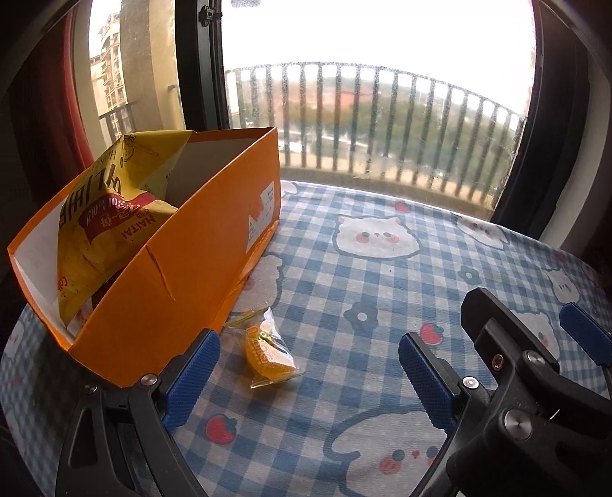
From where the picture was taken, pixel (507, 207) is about 407 millimeters away.
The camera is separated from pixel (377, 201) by 319 millimeters.
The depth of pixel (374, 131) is 1588 millimeters.
